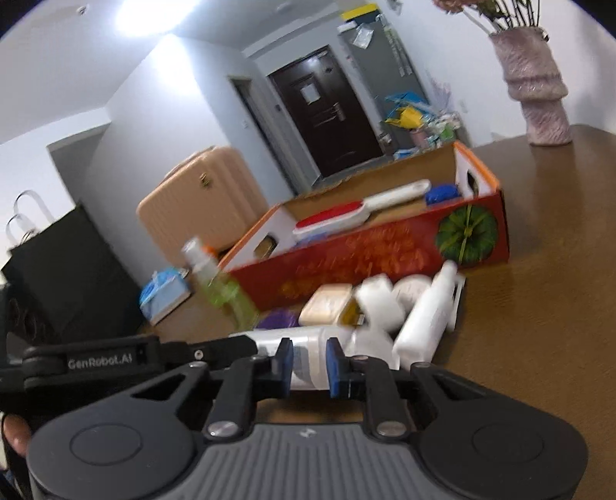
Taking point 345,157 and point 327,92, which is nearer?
point 327,92

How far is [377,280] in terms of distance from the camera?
0.21 metres

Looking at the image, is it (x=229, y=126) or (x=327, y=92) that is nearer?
(x=229, y=126)

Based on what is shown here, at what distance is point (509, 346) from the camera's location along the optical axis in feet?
0.50

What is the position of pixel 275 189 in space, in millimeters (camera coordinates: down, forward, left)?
(-1033, 3234, 392)

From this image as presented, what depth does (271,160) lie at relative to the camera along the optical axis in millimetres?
3327

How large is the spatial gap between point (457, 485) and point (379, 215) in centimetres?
41.1

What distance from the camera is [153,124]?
2504 mm

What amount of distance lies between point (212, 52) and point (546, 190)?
390.4 centimetres

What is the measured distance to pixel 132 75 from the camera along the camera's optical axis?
7.111ft

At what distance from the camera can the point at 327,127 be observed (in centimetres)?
420.1

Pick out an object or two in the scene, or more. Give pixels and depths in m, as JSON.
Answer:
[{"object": "slim white bottle", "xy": [427, 315], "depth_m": 0.181}, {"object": "tissue box", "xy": [166, 290], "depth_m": 0.512}, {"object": "black bag", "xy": [66, 277], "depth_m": 0.421}]

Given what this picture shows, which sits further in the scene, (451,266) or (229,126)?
(229,126)

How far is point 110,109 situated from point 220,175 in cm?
348.4

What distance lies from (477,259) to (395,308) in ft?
0.32

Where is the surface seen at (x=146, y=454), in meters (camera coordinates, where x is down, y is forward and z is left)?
(0.035, 0.042, 0.032)

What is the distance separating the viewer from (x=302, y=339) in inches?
5.80

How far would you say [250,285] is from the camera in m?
0.32
